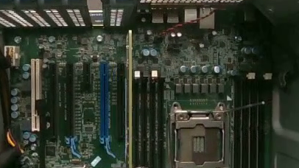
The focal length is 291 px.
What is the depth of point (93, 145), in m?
0.358
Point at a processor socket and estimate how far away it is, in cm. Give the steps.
Position in the image: (198, 143)
Edges: (170, 143), (225, 143)
Apparent size = 225 - 170 = 55 px
Actual size ≈ 6.8 cm
Distance from the camera = focal length × actual size / apparent size = 291 × 6.8 / 55 = 36.0 cm
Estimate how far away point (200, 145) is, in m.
0.356
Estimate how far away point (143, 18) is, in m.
0.342
